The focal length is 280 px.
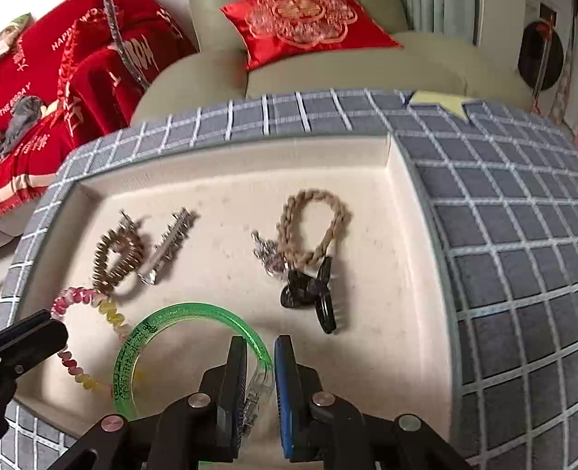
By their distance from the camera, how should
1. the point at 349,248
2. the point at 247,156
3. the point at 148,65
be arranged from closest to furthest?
the point at 349,248
the point at 247,156
the point at 148,65

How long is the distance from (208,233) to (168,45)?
1.201 metres

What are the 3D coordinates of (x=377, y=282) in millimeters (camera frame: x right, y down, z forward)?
(52, 27, 159)

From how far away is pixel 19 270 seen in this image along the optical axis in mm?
206

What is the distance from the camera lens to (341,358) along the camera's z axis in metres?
0.137

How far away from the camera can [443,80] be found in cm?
48.7

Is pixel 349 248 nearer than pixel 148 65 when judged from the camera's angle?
Yes

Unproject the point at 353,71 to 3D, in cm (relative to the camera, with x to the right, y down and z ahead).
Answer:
(14.2, -34.7, 52.0)

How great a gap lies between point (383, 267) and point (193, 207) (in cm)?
14.3

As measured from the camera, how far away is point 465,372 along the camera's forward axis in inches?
4.82

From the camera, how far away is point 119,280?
6.82 inches

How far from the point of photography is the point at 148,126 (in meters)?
0.316

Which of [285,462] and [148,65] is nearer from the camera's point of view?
[285,462]

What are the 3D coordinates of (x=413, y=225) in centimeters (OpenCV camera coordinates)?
(7.6, -0.7, 16.2)

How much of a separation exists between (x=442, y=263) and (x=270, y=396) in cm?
10.6

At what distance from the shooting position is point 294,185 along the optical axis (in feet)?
0.687

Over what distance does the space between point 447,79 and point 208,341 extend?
66.8cm

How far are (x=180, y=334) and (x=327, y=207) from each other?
0.413 feet

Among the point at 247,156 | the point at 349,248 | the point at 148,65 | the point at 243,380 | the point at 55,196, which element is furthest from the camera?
the point at 148,65

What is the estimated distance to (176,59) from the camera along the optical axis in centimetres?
100.6

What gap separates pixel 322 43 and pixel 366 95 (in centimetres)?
44.9

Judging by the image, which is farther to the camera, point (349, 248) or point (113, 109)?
point (113, 109)

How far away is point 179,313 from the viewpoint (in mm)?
121
